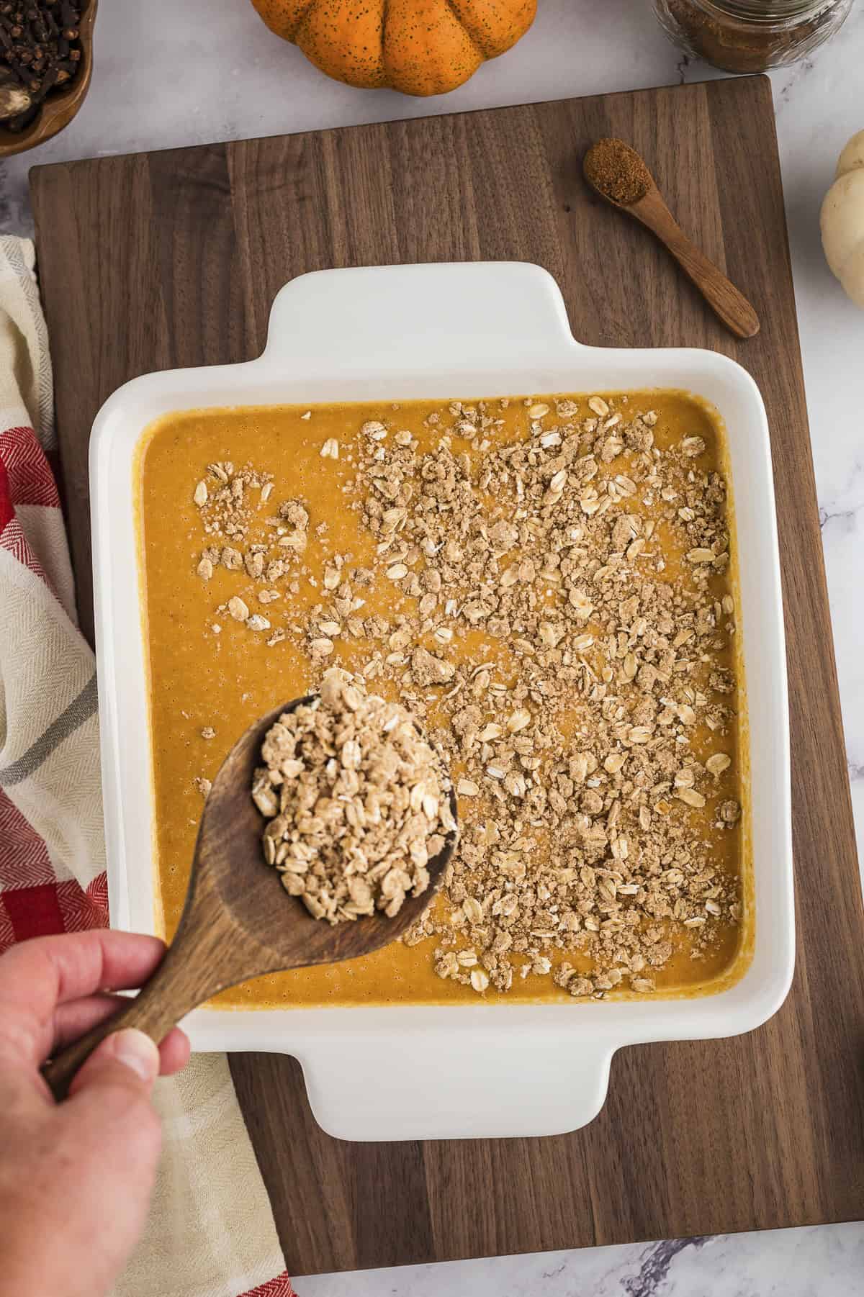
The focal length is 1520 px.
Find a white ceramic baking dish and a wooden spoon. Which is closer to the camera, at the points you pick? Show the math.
White ceramic baking dish: at (402, 366), depth ≈ 55.7 cm
Wooden spoon: at (237, 915), depth ≈ 50.0 cm
Comparison: 50.0 < 55.7
Closer: wooden spoon
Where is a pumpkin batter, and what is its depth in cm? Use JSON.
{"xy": [281, 661], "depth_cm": 57.3}
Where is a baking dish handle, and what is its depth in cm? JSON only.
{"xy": [418, 318], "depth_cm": 55.2}
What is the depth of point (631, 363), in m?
0.56
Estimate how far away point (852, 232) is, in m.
0.57
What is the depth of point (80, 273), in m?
0.60
